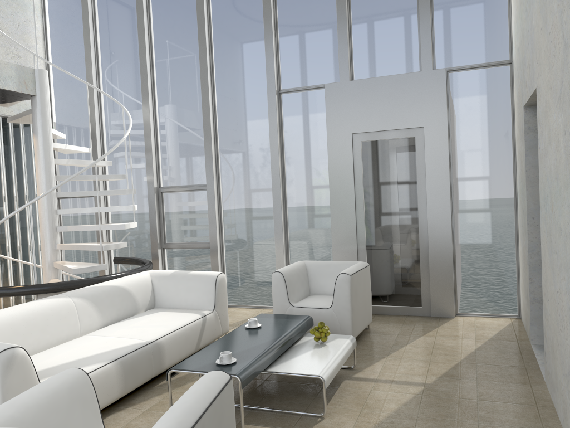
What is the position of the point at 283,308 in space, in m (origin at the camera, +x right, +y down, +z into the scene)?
(-0.02, 0.91, 4.78)

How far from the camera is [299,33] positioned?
596cm

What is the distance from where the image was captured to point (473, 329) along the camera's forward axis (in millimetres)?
4925

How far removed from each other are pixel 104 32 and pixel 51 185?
2.57 meters

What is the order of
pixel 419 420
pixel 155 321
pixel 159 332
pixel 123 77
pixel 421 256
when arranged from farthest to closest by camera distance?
pixel 123 77, pixel 421 256, pixel 155 321, pixel 159 332, pixel 419 420

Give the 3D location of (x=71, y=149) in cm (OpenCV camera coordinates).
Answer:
(-271, -82, 626)

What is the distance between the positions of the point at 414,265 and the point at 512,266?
1.02 meters

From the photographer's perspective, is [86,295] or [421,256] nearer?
[86,295]

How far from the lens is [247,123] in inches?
247

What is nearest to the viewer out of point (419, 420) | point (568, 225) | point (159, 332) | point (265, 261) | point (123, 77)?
point (568, 225)

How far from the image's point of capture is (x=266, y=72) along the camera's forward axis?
6.01 metres

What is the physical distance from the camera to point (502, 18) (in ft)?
17.0

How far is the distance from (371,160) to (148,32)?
351 cm

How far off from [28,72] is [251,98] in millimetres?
2555

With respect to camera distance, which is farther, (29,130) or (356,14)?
(29,130)

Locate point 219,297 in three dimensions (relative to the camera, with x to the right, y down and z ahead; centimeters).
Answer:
(-64, 81, 479)

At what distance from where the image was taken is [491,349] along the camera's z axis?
430cm

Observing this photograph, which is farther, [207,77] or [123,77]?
[123,77]

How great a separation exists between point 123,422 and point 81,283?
2025mm

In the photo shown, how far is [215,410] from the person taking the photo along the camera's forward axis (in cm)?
186

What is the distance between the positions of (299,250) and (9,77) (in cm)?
375

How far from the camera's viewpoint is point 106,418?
10.9 ft

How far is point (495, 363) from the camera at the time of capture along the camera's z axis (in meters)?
3.97
